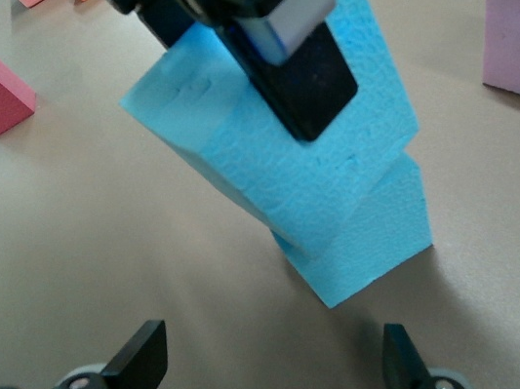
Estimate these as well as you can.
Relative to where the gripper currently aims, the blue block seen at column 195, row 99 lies 2 centimetres left and 9 centimetres up.
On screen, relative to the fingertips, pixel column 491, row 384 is lower.
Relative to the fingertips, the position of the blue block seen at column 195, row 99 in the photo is higher.
